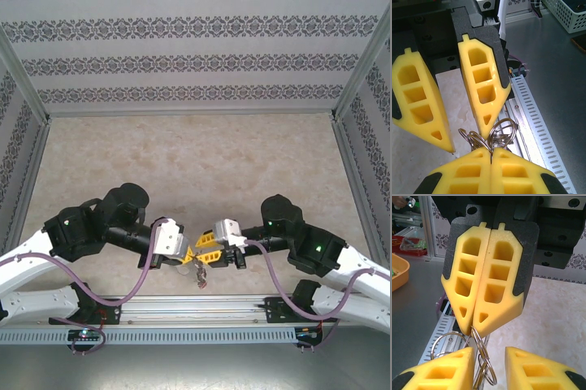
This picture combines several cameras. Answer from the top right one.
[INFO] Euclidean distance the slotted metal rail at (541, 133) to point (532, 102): 8.9 centimeters.
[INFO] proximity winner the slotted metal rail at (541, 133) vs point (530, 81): The slotted metal rail at (541, 133).
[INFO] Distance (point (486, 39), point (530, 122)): 34.4 centimeters.
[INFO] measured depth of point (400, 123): 8.8 centimeters.
